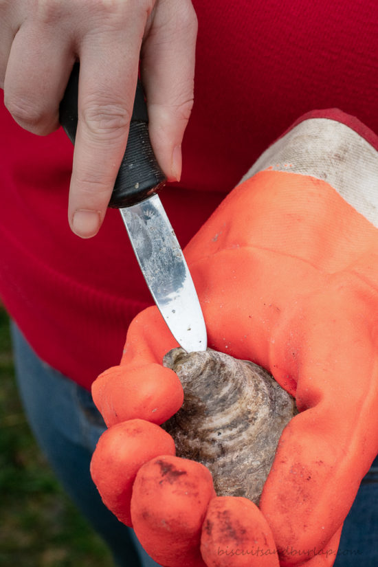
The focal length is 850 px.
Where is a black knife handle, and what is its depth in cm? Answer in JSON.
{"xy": [136, 151], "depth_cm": 33.4}
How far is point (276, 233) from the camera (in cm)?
33.1
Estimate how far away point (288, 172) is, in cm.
34.1
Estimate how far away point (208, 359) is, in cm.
30.7
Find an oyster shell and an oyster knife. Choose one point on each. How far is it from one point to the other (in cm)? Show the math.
Oyster shell: at (228, 418), depth: about 30.8 cm
Oyster knife: at (148, 224), depth: about 33.4 cm
Gap across the image: about 7.8 cm
Depth gap = 33.4 - 30.8 = 2.6 cm
Distance = sqrt(gap across the image^2 + depth gap^2) = sqrt(7.8^2 + 2.6^2) = 8.2 cm
